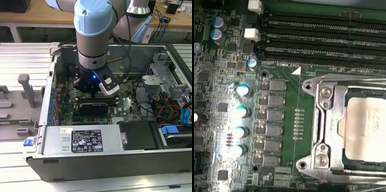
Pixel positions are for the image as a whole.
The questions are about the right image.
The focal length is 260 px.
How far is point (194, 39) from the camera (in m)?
0.19
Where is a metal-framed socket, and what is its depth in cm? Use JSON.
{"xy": [320, 132], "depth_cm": 18.2}
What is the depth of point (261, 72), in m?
0.19
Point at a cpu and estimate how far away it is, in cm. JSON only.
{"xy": [373, 129], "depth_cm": 18.1}
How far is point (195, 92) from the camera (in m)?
0.18
